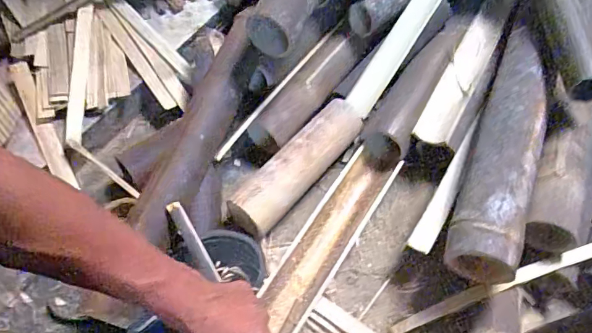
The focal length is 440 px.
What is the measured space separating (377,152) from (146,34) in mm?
421

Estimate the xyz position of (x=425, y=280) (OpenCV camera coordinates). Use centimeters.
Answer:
(17.8, 15.5, 60.4)

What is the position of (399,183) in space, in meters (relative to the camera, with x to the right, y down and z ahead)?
(0.161, 0.026, 0.685)

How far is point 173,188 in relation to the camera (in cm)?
58.1

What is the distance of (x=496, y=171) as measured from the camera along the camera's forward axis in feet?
1.85

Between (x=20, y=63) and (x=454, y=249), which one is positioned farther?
(x=20, y=63)

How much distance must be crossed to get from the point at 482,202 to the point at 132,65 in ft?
1.81

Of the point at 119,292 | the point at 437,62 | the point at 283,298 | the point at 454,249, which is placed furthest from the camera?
the point at 437,62

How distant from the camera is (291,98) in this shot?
2.208 ft

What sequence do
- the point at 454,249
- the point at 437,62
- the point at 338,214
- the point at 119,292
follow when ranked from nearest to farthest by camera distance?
1. the point at 119,292
2. the point at 454,249
3. the point at 338,214
4. the point at 437,62

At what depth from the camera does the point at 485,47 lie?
29.00 inches

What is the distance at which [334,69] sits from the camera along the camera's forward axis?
28.59 inches

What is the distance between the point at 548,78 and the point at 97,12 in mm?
681

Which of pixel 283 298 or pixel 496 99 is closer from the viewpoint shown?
pixel 283 298

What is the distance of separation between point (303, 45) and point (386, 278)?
38.8cm

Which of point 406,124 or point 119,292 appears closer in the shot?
point 119,292

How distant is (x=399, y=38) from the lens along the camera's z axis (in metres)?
0.74

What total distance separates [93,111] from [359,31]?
439 millimetres

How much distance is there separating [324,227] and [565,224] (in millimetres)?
308

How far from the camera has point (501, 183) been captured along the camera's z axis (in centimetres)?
54.5

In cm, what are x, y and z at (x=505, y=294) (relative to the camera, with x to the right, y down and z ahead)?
(27.1, 16.6, 57.0)

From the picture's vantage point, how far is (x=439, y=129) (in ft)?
2.21

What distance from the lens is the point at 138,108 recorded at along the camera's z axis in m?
0.69
